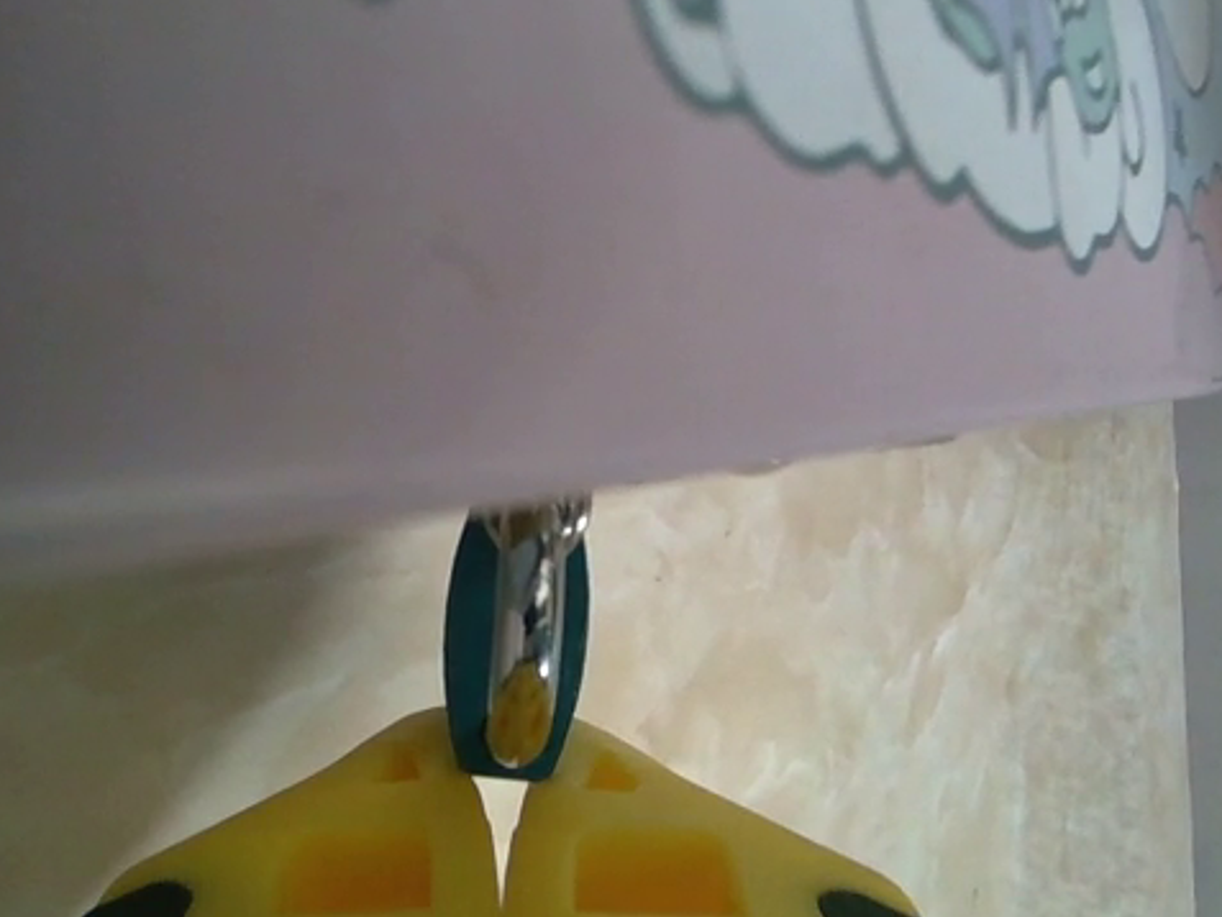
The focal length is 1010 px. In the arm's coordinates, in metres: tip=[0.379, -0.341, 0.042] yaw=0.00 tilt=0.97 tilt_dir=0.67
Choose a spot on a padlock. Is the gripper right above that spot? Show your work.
Padlock: pixel (516, 649)
Where the gripper would land: (335, 739)
Gap right in the image ≈ -0.012 m (as if seen from straight overhead; perspective puts the point's pixel right of the landing spot)
Gap up in the image ≈ 0.014 m
Image right, in the arm's axes = (cos(yaw), sin(yaw)) = (cos(0.00), sin(0.00)) = (1.000, 0.000)
Image up, in the arm's axes = (-sin(yaw), cos(yaw)) = (0.000, 1.000)
Move = gap right × image right + gap up × image up = -0.012 × (1.000, 0.000) + 0.014 × (0.000, 1.000) = (-0.012, 0.014) m
Target = tip + move = (0.379, -0.341) + (-0.012, 0.014) = (0.367, -0.327) m
Length of the move = √((-0.012)² + 0.014²) = 0.018 m
Lined up (within 0.02 m)? 0.018 < 0.02, so yes
